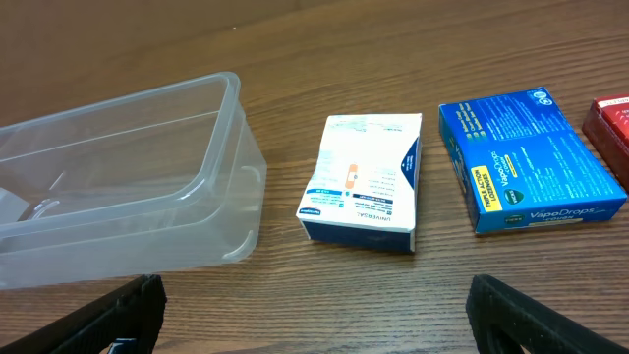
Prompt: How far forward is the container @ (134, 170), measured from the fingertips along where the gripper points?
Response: 24.0 centimeters

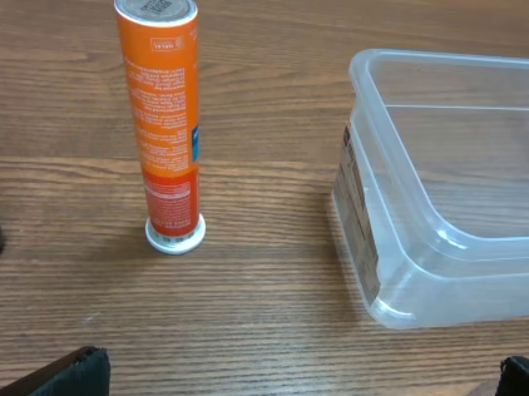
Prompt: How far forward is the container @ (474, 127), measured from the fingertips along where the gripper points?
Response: 20.5 centimeters

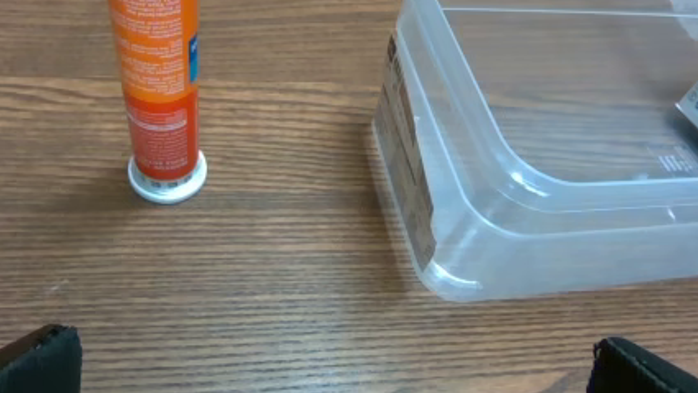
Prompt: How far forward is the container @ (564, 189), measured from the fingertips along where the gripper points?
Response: 6.7 centimeters

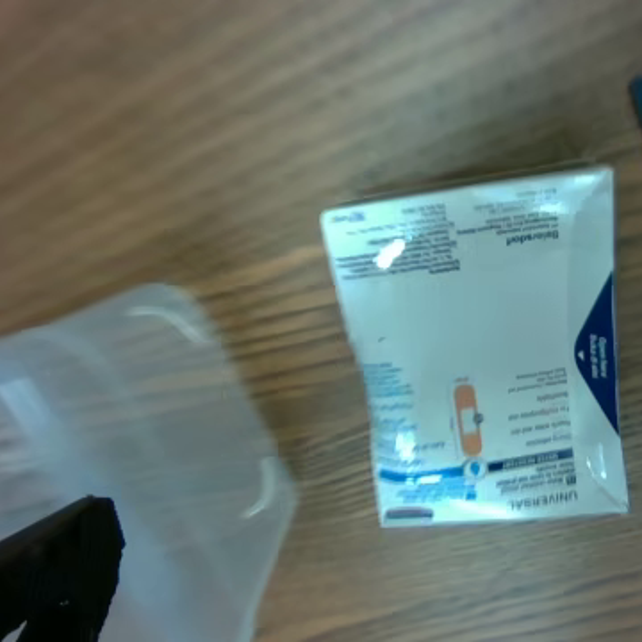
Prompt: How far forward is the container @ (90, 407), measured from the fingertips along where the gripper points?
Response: 13.4 centimeters

